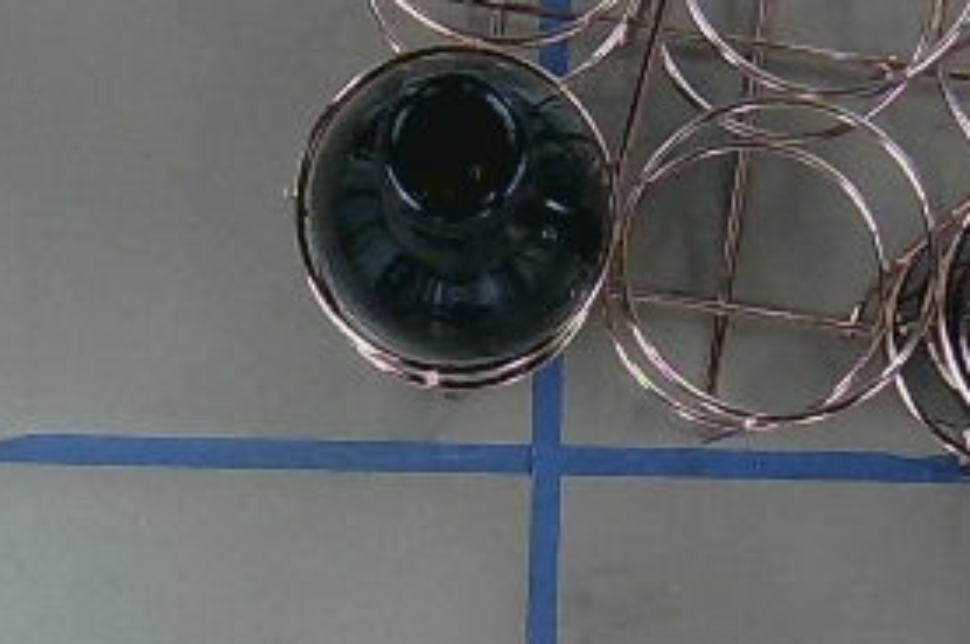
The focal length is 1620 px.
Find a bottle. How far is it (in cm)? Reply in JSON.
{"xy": [456, 166], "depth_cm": 28.3}
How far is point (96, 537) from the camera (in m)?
0.537
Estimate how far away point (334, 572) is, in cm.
53.9
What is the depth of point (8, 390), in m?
0.535
